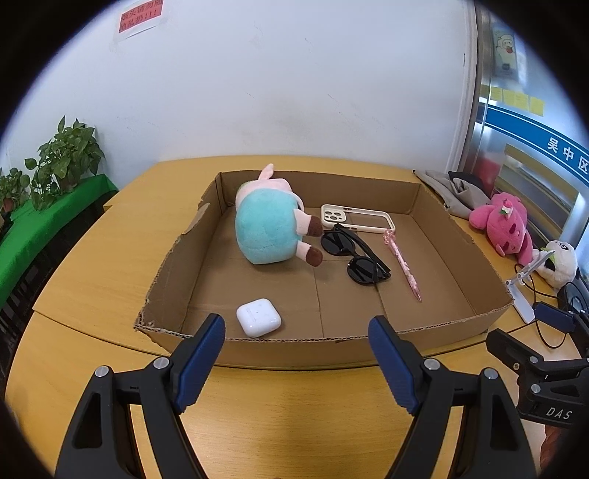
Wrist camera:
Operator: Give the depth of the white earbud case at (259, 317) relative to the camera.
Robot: 23.0 cm
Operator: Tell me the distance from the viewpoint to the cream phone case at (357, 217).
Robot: 44.1 cm
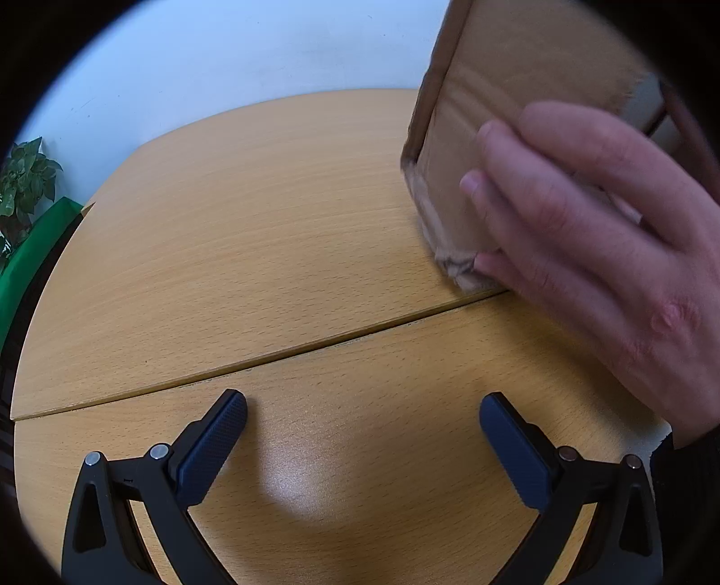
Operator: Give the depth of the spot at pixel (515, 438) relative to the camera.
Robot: 7.4 cm
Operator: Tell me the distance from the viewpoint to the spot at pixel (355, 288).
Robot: 14.8 cm
